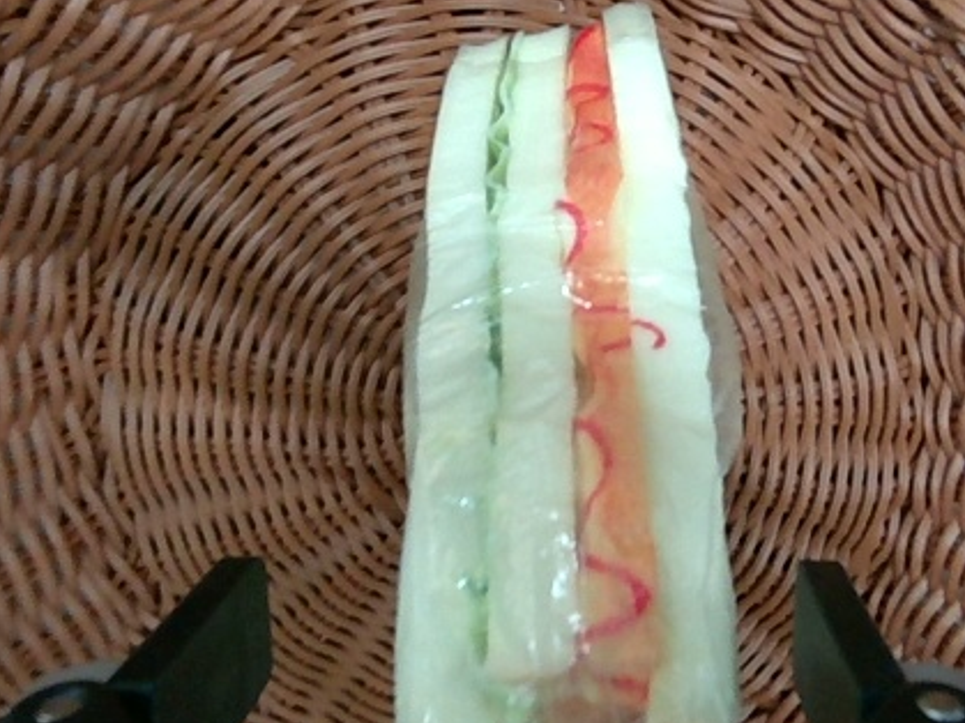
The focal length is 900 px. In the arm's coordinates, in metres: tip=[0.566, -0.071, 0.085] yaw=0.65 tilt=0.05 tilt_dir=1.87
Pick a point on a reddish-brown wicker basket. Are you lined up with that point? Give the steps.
Reddish-brown wicker basket: at (146, 132)
Spot straight below the gripper: (538, 574)
Gap right in the image ≈ -0.099 m
Gap up in the image ≈ 0.085 m
Image right, in the arm's axes = (cos(yaw), sin(yaw)) = (cos(0.65), sin(0.65)) = (0.796, 0.605)
Image up, in the arm's axes = (-sin(yaw), cos(yaw)) = (-0.605, 0.796)
Move = gap right × image right + gap up × image up = -0.099 × (0.796, 0.605) + 0.085 × (-0.605, 0.796) = (-0.130, 0.008) m
Target = tip + move = (0.566, -0.071) + (-0.130, 0.008) = (0.436, -0.063) m
Distance to move = √((-0.130)² + 0.008²) = 0.130 m
Lined up (within 0.02 m)? 0.130 ≥ 0.02, so no
